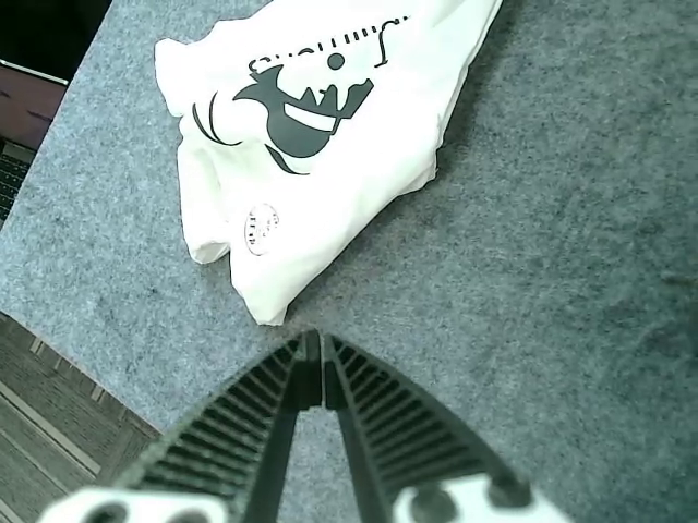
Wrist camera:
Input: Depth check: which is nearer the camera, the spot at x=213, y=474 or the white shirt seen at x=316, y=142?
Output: spot at x=213, y=474
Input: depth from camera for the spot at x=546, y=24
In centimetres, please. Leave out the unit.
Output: 24.3
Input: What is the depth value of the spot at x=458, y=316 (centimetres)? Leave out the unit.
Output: 23.8
